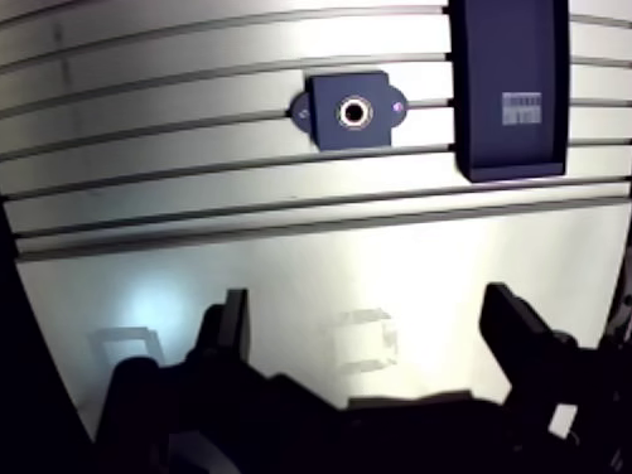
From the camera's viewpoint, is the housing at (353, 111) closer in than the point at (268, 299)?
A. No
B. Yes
B
